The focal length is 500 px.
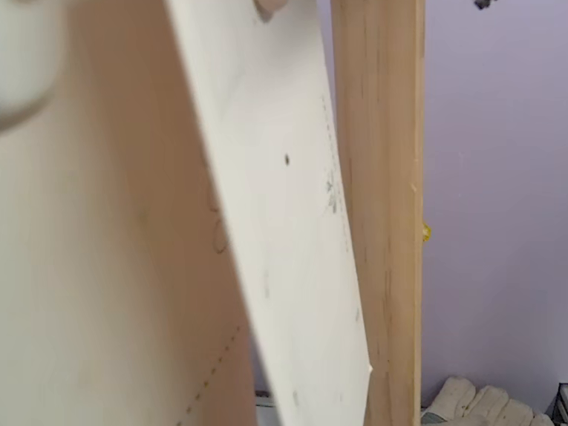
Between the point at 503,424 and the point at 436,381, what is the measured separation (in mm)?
106

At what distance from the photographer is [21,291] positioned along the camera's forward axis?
0.214 feet

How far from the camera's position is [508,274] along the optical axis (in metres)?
0.56

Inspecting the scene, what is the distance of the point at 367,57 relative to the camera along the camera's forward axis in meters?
0.15

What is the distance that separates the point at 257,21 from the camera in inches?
3.44

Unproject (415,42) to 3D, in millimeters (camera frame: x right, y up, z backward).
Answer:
(40, 48, -148)

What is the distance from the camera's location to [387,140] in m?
0.16

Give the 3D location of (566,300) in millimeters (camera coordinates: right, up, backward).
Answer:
(336, -97, -565)

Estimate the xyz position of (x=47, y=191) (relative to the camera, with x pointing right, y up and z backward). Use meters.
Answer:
(-0.030, 0.003, -0.067)

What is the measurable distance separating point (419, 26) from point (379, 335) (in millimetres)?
108

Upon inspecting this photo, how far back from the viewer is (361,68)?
6.21 inches

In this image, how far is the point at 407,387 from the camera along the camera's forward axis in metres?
0.20

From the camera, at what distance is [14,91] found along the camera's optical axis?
5.7 centimetres

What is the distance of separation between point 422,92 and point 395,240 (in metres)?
0.05

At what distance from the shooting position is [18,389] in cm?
6.6
